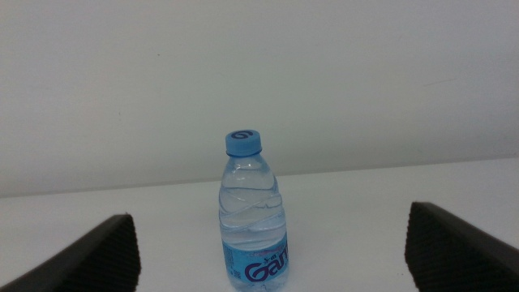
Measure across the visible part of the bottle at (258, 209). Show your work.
Physical size: about 6.0 cm
Endpoints: (219, 213), (283, 208)
Apparent size = sqrt((283 - 219)^2 + (213 - 208)^2) = 64 px
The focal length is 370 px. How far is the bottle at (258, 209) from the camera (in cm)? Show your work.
Distance = focal length * physical size / apparent size = 370 * 6.0 / 64 = 34.7 cm
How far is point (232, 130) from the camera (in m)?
0.622
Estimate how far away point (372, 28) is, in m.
0.565
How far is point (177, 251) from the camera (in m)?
0.443
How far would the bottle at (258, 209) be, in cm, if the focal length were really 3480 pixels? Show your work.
Distance = focal length * physical size / apparent size = 3480 * 6.0 / 64 = 326.2 cm
